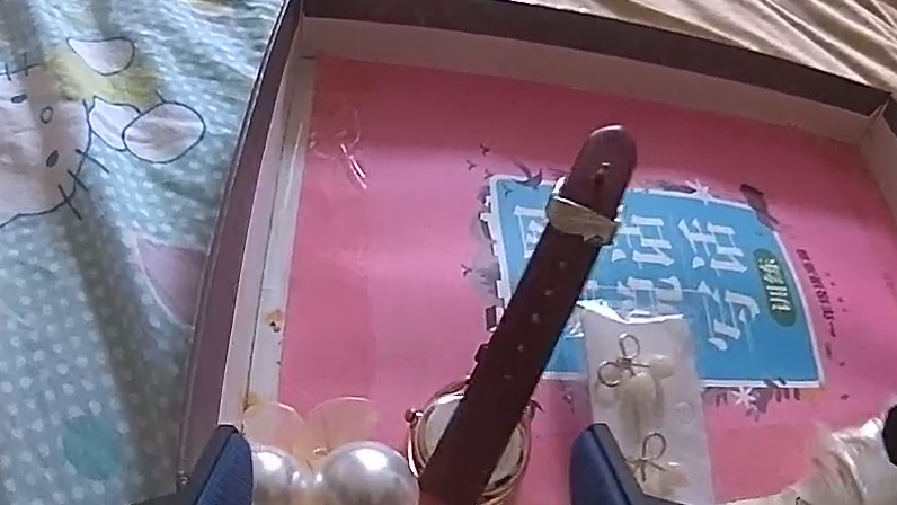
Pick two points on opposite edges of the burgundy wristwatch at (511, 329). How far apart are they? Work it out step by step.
Physical size ≈ 9.5 cm
Opposite edges: (443, 503), (587, 138)
Size in pixels = √((587 − 443)² + (503 − 138)²) = 392 px
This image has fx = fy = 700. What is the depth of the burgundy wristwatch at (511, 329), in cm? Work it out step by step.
Distance = focal length × physical size ÷ size in pixels = 700 × 9.5 ÷ 392 = 17.0 cm
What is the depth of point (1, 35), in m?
0.267
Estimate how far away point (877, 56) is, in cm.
38.1
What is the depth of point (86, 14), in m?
0.282
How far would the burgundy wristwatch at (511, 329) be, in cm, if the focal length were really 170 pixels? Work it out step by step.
Distance = focal length × physical size ÷ size in pixels = 170 × 9.5 ÷ 392 = 4.1 cm
